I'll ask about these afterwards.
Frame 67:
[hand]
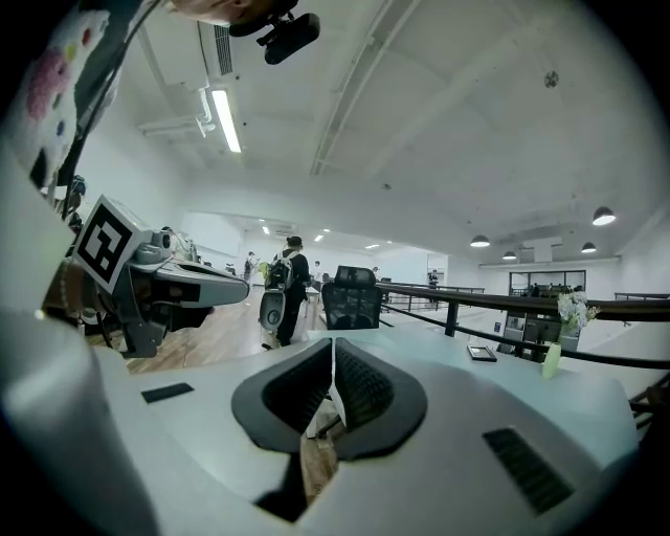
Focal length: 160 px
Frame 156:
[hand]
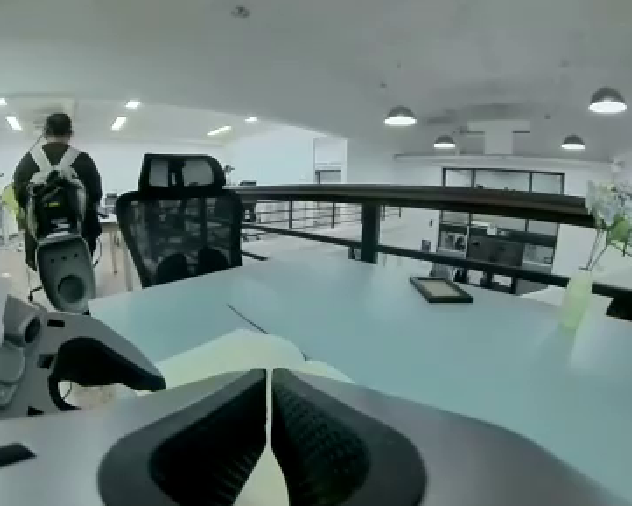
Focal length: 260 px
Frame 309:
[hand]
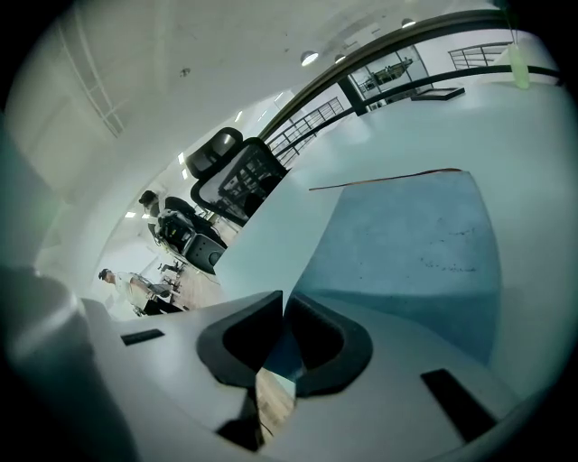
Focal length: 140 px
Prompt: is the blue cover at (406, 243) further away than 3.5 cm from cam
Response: yes

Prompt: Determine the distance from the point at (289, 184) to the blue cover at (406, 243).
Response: approximately 35 cm

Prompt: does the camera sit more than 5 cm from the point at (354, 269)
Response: yes

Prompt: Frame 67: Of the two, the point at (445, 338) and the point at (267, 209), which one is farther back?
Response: the point at (267, 209)

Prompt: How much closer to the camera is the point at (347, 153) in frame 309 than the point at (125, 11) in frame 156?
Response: 141 cm

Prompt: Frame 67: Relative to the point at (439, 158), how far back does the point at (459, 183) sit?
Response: approximately 42 cm

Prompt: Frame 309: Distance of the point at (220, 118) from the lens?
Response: approximately 245 cm

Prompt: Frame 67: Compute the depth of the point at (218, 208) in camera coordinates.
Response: approximately 278 cm

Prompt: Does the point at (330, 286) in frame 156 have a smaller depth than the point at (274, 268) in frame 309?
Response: no

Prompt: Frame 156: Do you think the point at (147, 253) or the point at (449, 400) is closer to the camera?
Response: the point at (449, 400)

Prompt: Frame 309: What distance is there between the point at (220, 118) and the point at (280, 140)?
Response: approximately 193 cm

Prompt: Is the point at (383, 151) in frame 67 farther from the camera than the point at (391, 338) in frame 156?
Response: yes

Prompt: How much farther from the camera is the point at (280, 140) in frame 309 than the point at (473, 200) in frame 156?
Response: 314 cm

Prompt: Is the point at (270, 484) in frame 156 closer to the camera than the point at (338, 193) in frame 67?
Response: yes

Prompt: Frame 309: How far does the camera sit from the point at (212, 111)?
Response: approximately 221 cm

